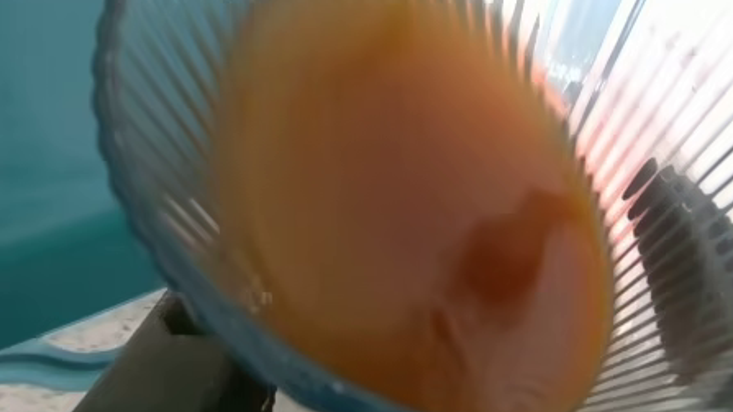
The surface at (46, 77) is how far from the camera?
Somewhere near 9 inches.
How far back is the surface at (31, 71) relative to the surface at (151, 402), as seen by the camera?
Close to 6 inches.
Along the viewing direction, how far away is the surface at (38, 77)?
Its depth is about 9 inches.
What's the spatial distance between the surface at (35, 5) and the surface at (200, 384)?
Looks like 8 inches.
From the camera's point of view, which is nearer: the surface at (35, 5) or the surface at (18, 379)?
Going with the surface at (18, 379).
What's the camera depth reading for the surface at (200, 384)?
It's about 3 inches away.
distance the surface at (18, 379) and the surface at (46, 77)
Looks like 5 inches.
